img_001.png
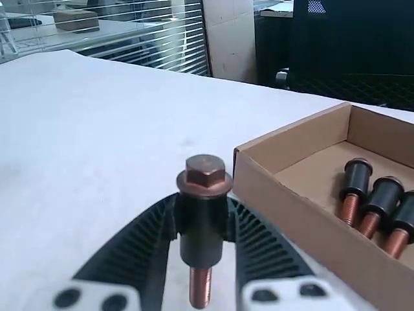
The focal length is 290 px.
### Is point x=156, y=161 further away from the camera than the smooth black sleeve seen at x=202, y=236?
yes

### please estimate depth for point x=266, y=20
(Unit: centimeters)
Estimated at 149.1cm.

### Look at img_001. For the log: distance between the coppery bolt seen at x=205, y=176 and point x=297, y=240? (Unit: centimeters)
About 13.2cm, straight-line.

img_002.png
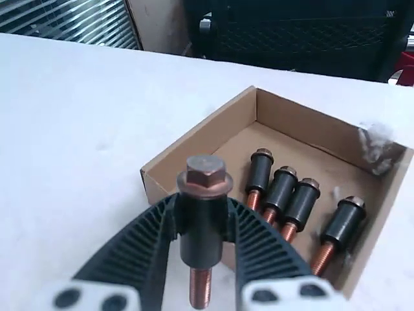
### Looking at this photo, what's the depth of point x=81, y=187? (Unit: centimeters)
Roughly 28.8cm from the viewpoint.

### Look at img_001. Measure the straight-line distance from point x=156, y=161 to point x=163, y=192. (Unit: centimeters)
Somewhere around 5.3cm.

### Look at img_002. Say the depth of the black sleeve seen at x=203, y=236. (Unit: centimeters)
Roughly 12.2cm from the viewpoint.

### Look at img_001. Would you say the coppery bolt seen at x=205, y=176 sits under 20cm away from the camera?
yes

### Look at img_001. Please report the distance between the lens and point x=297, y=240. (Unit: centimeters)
21.3cm or so.

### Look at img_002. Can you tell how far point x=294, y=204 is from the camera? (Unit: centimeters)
Roughly 24.6cm from the viewpoint.

